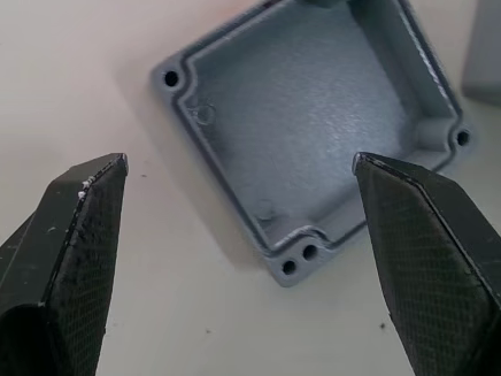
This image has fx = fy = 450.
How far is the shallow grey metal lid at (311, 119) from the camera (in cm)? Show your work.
Real size ≈ 7.7 cm
Opposite edges: (217, 180), (427, 45)
Size in the image = √((427 - 217)² + (180 - 45)²) = 250 px
Depth = focal length · real size / size in the image = 450 · 7.7 / 250 = 13.9 cm
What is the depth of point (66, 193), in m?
0.073
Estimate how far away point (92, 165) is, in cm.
9.1
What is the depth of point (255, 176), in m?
0.137
